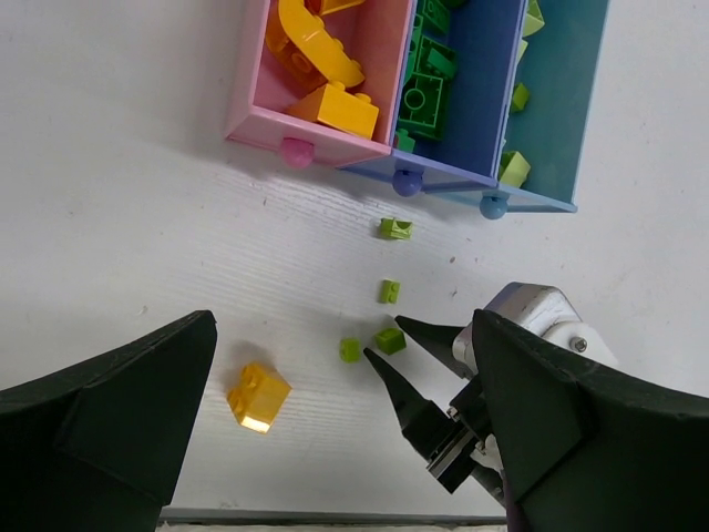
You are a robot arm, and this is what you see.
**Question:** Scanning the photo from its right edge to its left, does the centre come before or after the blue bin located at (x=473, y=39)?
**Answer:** after

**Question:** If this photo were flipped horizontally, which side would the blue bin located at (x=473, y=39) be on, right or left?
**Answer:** left

